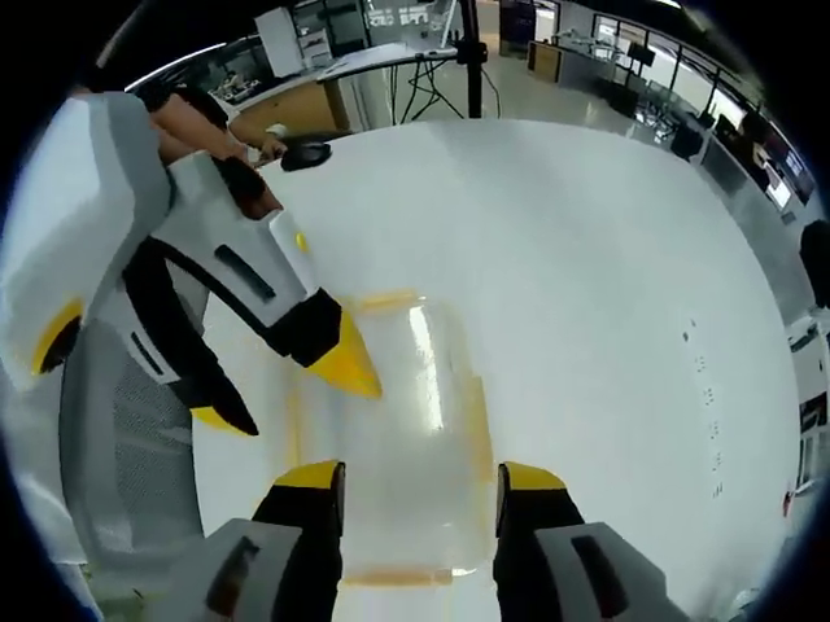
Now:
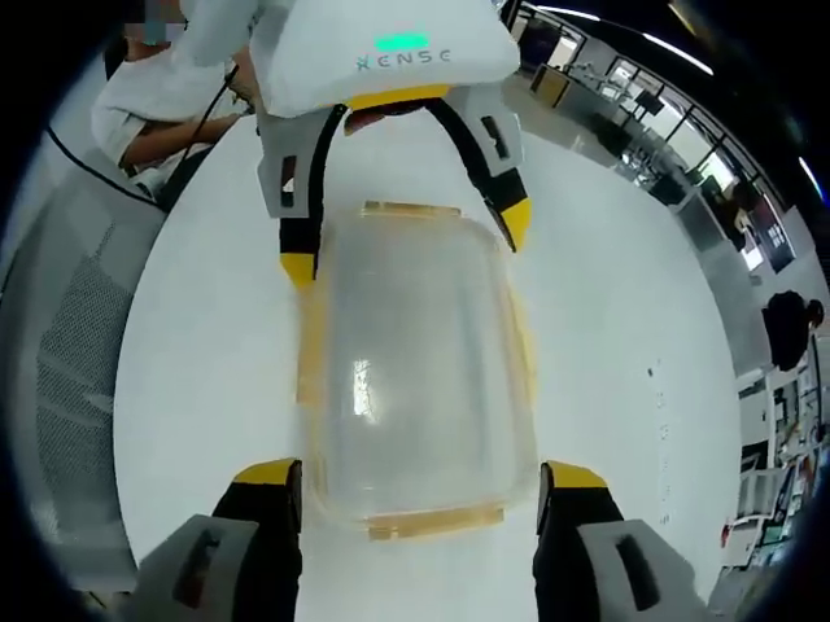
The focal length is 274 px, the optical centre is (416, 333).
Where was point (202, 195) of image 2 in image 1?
hidden
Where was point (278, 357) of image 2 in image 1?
hidden
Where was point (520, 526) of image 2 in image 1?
hidden
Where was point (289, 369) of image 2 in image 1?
hidden
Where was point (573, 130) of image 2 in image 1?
[583, 100]
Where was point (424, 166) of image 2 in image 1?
[432, 179]
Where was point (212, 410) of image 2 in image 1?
[279, 419]
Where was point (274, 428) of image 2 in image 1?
[332, 426]
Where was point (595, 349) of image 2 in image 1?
[621, 319]
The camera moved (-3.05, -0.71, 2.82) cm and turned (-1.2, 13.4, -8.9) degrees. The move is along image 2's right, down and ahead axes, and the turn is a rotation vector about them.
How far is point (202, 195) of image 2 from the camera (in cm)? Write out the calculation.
Match in image 1: hidden, so can't triangulate
Depth by eye ≈ 22.5 cm
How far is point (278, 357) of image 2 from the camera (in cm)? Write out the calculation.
Match in image 1: hidden, so can't triangulate
Depth by eye ≈ 18.2 cm
